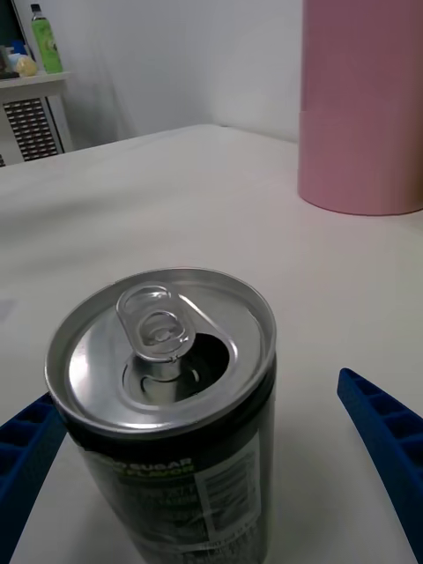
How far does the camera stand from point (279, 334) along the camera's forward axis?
223 mm

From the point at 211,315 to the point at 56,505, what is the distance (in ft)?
0.421

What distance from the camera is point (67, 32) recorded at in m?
1.559

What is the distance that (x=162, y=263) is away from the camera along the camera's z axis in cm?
30.9

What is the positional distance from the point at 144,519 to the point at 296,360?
0.141 metres

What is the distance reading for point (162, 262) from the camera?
0.311 metres

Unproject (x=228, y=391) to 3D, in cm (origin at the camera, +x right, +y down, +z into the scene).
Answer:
(0.4, 2.0, 6.6)

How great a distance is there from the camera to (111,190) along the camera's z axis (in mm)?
487

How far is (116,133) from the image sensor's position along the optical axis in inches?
58.41

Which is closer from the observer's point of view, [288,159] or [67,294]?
[67,294]

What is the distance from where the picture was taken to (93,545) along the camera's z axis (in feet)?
0.444

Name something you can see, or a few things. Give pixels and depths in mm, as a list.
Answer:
- can [167, 397]: 69 mm

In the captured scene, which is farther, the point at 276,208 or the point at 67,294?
the point at 276,208

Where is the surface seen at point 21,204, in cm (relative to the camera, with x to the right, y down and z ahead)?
(-25.9, -11.1, 47.7)

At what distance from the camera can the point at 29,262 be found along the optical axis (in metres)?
0.335

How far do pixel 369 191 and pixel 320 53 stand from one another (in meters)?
0.133

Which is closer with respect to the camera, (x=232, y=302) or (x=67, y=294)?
(x=232, y=302)

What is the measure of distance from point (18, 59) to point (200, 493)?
1.753m
